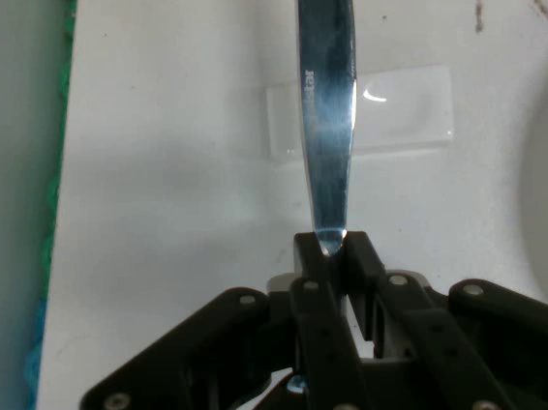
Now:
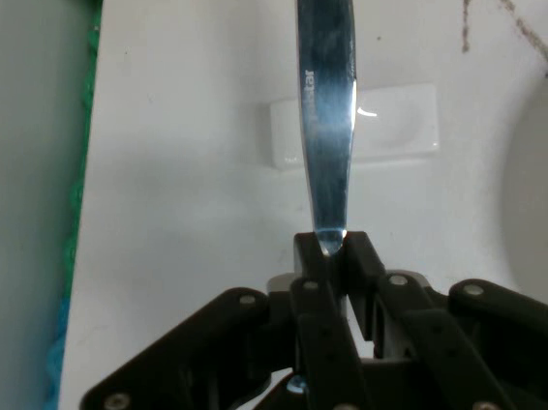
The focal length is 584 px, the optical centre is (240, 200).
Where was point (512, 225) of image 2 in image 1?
[533, 220]
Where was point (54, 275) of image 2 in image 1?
[31, 277]
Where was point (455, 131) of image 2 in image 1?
[469, 118]
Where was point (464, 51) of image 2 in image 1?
[478, 30]
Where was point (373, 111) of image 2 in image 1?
[381, 96]
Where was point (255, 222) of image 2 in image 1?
[251, 220]
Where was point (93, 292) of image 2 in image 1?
[74, 298]
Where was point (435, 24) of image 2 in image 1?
[446, 1]
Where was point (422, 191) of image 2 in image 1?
[434, 184]
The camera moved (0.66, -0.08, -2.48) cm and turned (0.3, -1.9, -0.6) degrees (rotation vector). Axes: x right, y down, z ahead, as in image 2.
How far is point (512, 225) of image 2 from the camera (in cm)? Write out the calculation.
In image 1: (533, 220)
Lens distortion: small
Without the rotation = (533, 220) rotated by (-0.3, 1.9, 0.6) degrees = (557, 227)
Parallax in x = 557 - 512 = 45 px
Pixels from centre = 557 - 240 = 317 px
Depth = (focal length * move right - pixels from centre * move ahead) / parallax = (584 * 0.66 - 317 * (-2.48)) / 45 = (385.44 - (-786.16)) / 45 = 1171.6 / 45 = 26.0 cm
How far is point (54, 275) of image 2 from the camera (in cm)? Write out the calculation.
In image 1: (31, 277)
Lens distortion: small
Without the rotation = (31, 277) rotated by (-0.3, 1.9, 0.6) degrees = (52, 277)
Parallax in x = 52 - 54 = -2 px, too small to triangulate
Depth by eye ~ 53.7 cm
